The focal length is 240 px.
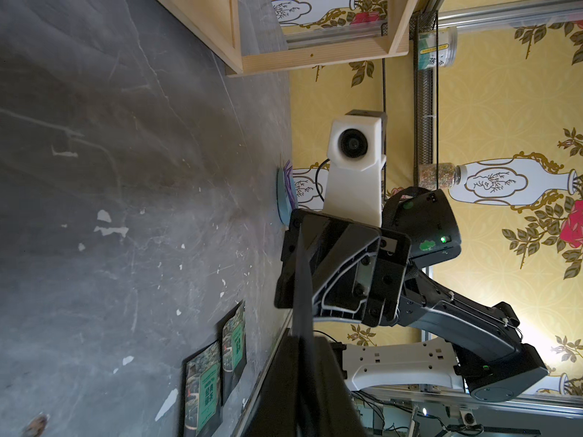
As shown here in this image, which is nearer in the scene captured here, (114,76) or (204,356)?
(114,76)

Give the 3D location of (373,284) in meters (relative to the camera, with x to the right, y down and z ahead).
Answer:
(0.064, 0.048, 0.188)

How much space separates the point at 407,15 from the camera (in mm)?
211

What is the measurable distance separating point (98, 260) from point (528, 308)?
1.014 m

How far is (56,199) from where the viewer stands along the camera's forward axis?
0.443ft

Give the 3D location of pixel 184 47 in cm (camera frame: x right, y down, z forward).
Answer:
(-10.5, -15.8, 24.1)

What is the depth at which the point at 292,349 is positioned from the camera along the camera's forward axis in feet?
0.278

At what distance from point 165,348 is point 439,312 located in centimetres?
29.1

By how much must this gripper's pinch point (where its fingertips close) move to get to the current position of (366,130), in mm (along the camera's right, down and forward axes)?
(47, -104, 66)

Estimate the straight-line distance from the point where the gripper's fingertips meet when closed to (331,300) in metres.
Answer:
0.072

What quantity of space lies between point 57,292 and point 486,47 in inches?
39.08

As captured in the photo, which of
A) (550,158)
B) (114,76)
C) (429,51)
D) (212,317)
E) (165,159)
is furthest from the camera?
(550,158)

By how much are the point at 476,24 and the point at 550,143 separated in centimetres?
37.6

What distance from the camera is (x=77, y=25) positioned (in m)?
0.145

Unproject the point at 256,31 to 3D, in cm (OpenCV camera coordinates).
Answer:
(-6.4, -32.5, 44.6)

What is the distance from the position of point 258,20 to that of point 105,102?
0.414 meters

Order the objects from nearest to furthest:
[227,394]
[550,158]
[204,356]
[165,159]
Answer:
[165,159] < [204,356] < [227,394] < [550,158]

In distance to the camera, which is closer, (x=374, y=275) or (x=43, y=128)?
(x=43, y=128)

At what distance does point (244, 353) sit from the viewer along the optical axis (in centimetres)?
36.5

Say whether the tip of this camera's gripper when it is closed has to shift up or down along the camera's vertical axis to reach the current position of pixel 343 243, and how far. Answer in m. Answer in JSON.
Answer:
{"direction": "up", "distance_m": 0.033}

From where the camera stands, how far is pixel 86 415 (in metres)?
0.151

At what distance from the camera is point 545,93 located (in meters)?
0.644

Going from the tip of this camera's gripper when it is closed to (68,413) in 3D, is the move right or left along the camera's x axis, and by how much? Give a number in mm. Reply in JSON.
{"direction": "left", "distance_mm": 126}

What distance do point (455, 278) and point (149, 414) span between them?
32.18 inches

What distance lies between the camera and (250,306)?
15.76 inches

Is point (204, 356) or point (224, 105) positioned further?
point (224, 105)

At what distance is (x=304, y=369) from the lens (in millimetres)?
77
